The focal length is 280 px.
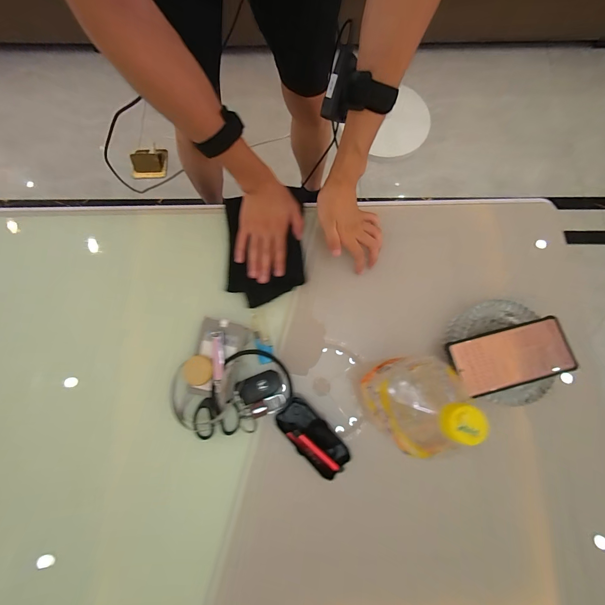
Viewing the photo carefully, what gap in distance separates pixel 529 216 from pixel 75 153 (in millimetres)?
1897

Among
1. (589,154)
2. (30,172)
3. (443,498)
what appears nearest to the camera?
(30,172)

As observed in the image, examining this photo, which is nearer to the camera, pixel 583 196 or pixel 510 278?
pixel 583 196

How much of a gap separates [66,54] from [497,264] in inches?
76.67

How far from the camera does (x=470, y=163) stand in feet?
3.615

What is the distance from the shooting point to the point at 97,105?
105.1 cm

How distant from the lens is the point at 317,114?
1.918 ft

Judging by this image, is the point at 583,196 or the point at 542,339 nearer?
the point at 542,339

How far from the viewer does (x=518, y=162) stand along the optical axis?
43.67 inches

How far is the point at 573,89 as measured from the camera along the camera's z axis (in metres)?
1.190

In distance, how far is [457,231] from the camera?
1406 millimetres

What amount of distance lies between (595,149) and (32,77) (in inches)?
85.09

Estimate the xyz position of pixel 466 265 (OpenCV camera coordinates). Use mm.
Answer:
(803, -183, 1383)

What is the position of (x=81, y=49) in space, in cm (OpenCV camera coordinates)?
(-81.0, -93.0, 103.0)

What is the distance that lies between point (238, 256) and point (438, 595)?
67.39 inches

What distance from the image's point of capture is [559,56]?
1208mm

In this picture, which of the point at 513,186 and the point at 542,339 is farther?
the point at 513,186

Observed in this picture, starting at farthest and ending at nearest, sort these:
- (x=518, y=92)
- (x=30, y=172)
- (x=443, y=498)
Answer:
(x=443, y=498) → (x=518, y=92) → (x=30, y=172)

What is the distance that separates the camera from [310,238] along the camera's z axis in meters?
0.476

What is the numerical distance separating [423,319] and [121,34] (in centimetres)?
146.8

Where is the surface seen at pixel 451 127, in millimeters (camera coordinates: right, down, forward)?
(605, -709, 1139)

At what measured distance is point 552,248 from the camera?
1.207 meters

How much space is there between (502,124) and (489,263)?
1.918ft
